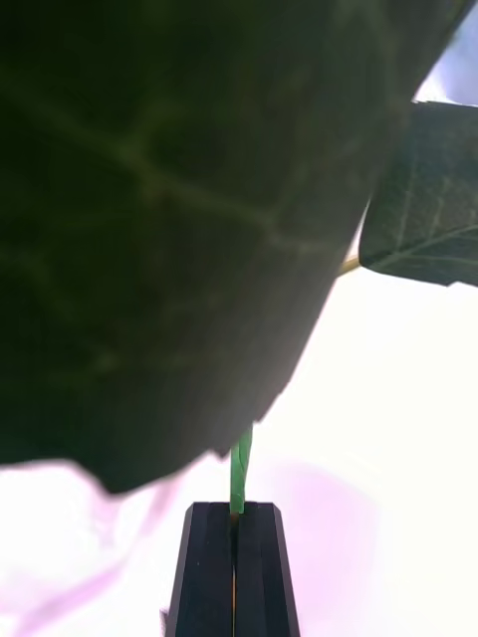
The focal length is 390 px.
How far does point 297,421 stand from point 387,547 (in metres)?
0.115

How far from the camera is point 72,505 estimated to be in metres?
0.293

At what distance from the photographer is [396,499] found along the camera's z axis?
0.302 metres

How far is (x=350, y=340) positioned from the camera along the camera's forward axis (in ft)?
1.074

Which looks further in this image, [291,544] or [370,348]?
[370,348]

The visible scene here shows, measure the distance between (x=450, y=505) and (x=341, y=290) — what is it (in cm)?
19.0

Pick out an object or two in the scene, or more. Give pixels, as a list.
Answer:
- thin green stem [240, 479]
- large dark leaf [160, 229]

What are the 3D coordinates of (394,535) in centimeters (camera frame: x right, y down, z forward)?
(12.1, 16.7, 29.6)

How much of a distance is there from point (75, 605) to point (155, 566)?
6.3 cm

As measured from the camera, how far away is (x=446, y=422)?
31.5 centimetres

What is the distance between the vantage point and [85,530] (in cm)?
29.2

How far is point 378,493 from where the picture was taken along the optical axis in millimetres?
302

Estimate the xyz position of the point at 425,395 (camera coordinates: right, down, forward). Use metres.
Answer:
(0.155, 0.063, 0.319)

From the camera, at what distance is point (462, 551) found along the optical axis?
0.294 metres

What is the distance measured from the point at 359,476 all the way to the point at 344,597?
87 millimetres

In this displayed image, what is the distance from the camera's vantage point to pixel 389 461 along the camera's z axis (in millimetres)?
308
